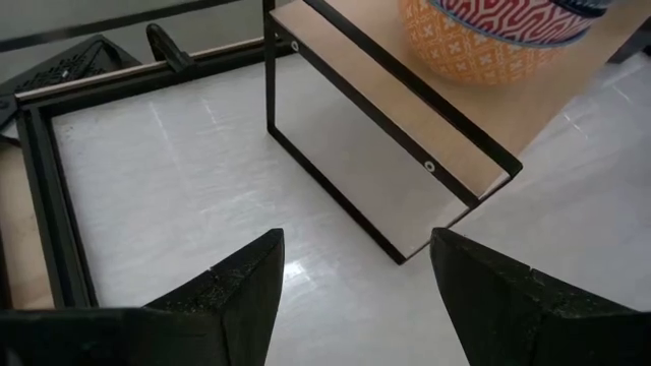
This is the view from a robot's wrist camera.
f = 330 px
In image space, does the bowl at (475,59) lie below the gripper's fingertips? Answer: No
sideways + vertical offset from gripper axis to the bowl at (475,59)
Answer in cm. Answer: Right by 8.6 cm and up by 6.0 cm
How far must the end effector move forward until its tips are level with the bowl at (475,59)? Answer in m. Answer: 0.134 m
